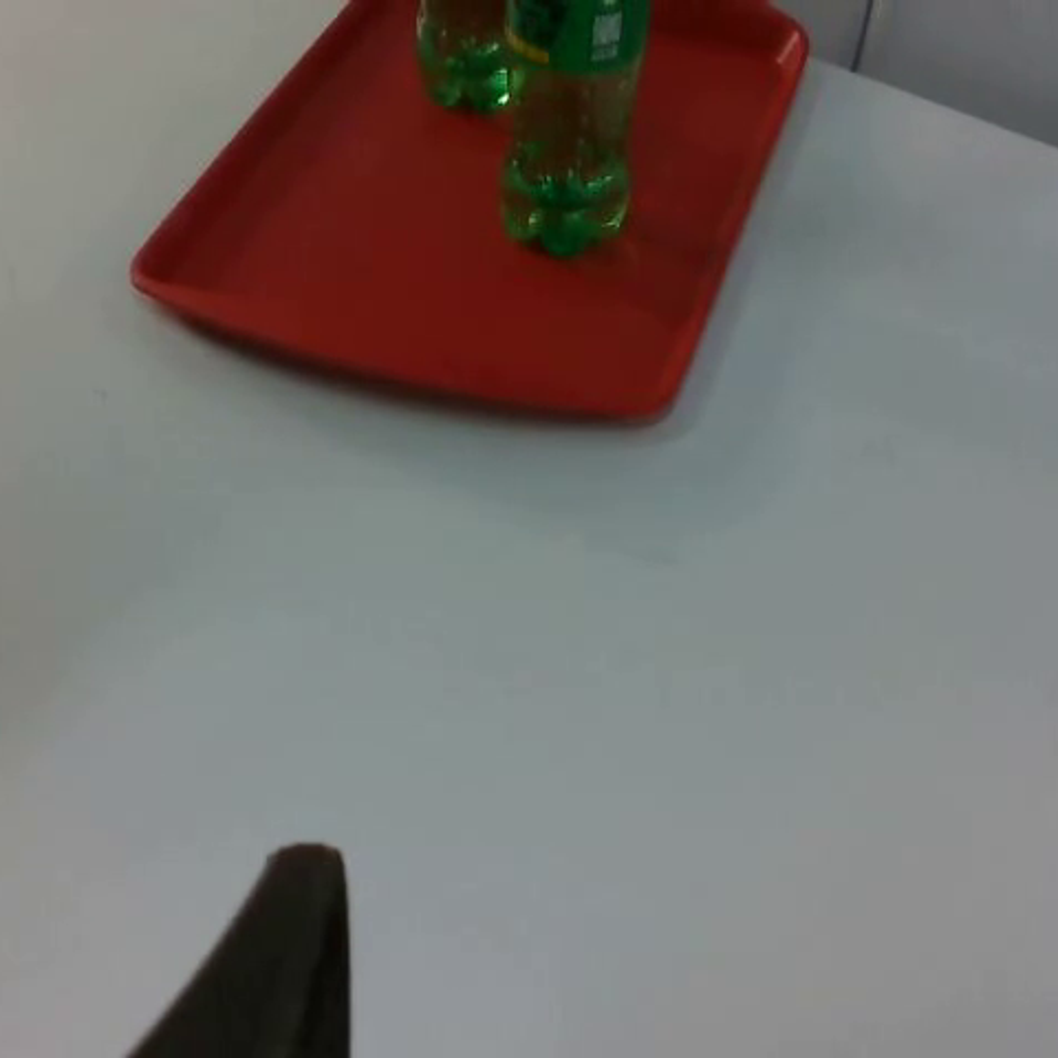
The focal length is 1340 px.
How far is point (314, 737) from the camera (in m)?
0.470
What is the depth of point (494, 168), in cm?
69.2
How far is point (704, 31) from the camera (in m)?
0.761
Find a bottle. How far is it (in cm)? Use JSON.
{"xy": [576, 49], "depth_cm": 55.6}
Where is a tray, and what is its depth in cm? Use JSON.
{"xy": [336, 243], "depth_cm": 65.3}
